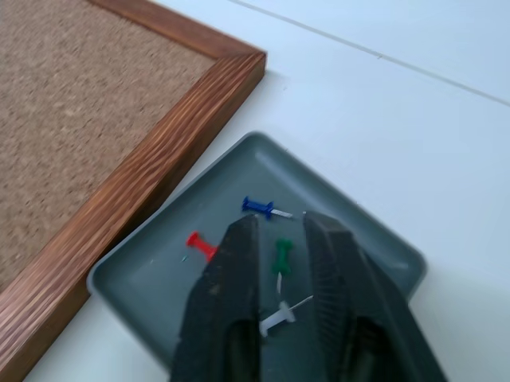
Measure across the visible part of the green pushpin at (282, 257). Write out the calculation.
True span ~ 1.4 cm
Edge pixels: (280, 273), (285, 239)
Span in the image = sqrt((285 - 280)**2 + (273 - 239)**2) = 34 px
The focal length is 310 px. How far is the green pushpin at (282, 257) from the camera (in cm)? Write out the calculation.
Depth = focal length * true span / span in the image = 310 * 1.4 / 34 = 12.8 cm
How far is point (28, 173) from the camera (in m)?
0.126
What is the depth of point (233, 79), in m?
0.154
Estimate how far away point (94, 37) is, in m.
0.164
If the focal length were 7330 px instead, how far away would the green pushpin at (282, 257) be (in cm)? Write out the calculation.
Depth = focal length * true span / span in the image = 7330 * 1.4 / 34 = 301.8 cm
